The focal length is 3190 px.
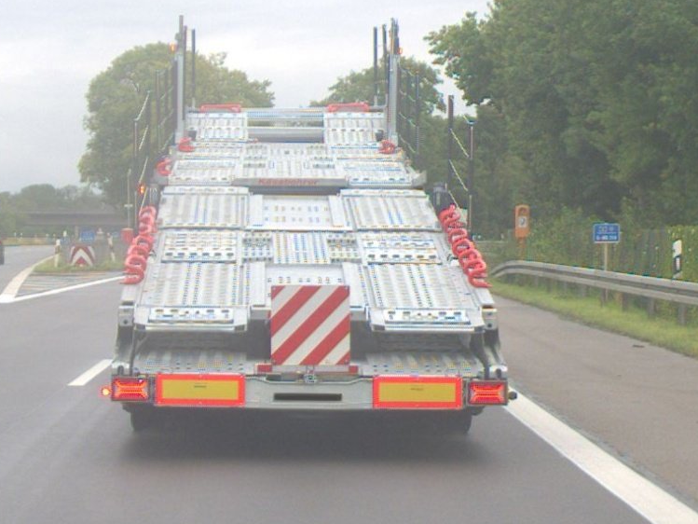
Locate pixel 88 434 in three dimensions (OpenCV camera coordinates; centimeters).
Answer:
(-159, 104, 1938)

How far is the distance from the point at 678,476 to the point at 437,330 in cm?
174

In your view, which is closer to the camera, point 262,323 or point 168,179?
point 262,323

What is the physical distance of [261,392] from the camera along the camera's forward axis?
19.5m

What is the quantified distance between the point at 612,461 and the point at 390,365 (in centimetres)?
154

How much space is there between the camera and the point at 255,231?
945 inches

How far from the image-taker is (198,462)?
19295mm

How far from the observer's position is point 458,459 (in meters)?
19.7

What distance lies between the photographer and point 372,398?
1954 centimetres

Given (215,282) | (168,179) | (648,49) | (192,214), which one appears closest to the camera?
(215,282)

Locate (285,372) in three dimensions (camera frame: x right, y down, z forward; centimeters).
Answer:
(-39, 68, 1977)

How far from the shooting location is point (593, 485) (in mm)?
18170

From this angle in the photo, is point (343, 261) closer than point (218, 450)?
No

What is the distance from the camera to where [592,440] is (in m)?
21.8

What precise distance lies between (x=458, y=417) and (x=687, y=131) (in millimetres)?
58928

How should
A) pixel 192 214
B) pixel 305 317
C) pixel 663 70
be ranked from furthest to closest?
pixel 663 70, pixel 192 214, pixel 305 317

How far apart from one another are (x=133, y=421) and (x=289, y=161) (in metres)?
10.7

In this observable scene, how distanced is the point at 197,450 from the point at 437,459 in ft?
4.88

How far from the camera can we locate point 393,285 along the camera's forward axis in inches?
766

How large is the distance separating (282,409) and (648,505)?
3.19 m

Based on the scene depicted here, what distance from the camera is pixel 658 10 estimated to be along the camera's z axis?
2846 inches

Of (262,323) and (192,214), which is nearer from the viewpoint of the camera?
(262,323)

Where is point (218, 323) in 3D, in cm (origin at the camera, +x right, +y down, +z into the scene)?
(-80, 37, 1967)
